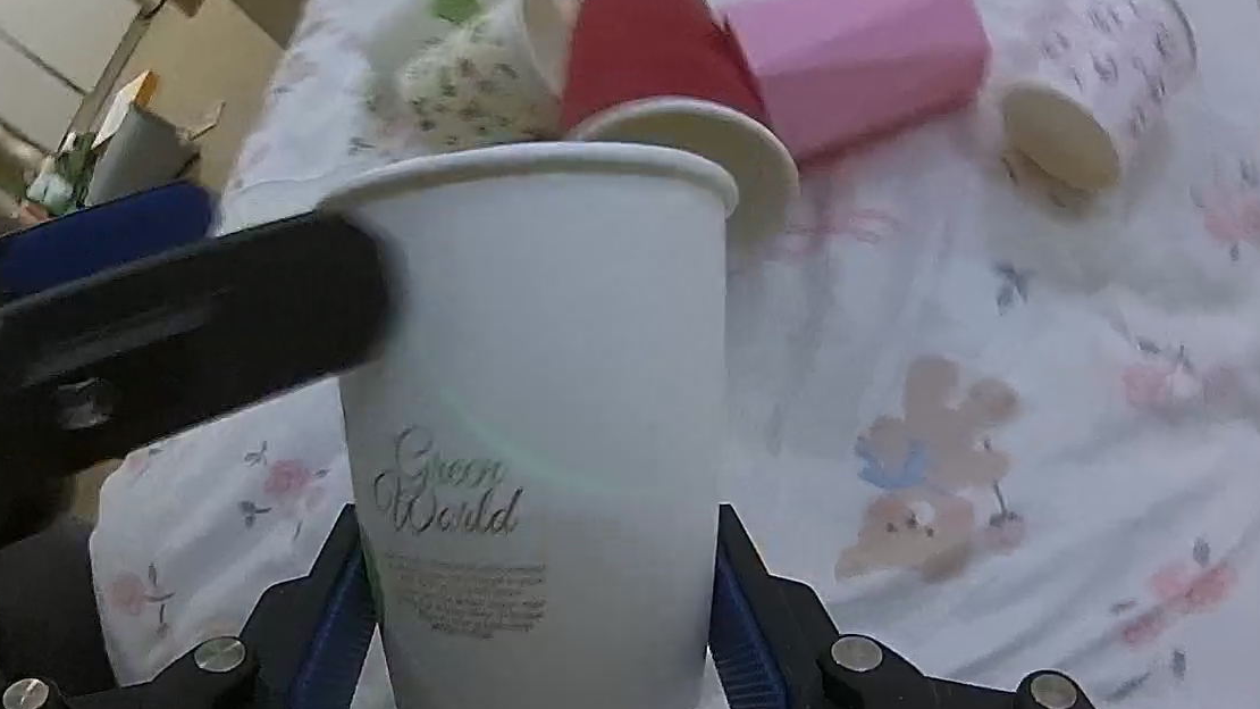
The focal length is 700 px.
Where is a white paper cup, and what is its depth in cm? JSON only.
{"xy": [538, 414], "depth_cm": 8.2}
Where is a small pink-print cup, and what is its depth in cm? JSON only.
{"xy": [1080, 117], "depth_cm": 16.6}
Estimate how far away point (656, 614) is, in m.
0.089
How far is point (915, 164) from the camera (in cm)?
23.0
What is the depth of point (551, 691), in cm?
8.4
